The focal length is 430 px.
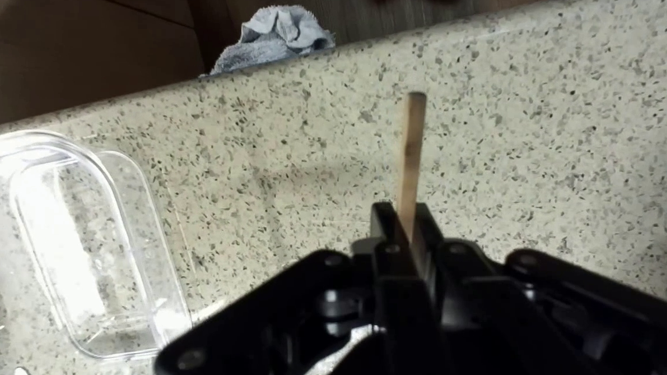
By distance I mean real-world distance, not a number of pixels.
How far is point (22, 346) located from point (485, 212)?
368 millimetres

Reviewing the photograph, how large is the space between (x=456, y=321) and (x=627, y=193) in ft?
0.715

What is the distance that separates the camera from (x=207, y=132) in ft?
0.946

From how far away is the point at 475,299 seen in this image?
0.102 metres

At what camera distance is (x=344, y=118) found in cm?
27.7

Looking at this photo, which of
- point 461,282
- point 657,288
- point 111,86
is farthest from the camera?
point 111,86

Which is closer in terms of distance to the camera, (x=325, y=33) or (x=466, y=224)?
(x=466, y=224)

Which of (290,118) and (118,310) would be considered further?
(118,310)

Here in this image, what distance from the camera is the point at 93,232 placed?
0.311 metres

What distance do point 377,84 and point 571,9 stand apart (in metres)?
0.120

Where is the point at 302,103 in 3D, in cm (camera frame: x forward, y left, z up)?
(27.8, 2.1, 5.5)

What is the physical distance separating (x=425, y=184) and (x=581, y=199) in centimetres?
9.9

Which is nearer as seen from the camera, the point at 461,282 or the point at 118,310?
the point at 461,282

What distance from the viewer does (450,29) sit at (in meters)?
0.263

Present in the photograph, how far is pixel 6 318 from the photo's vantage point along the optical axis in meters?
0.331

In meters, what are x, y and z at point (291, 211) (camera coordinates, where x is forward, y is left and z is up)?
(0.294, 0.029, -0.016)

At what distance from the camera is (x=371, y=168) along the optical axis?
0.283 m

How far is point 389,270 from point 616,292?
0.185 feet

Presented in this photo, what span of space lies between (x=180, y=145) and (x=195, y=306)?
0.395ft

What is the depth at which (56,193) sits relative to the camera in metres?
0.307

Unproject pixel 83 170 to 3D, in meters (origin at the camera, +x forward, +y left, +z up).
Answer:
(0.302, 0.179, 0.012)

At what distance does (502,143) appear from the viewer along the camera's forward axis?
27.3cm

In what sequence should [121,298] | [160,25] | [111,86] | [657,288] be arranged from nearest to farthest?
[657,288]
[121,298]
[111,86]
[160,25]
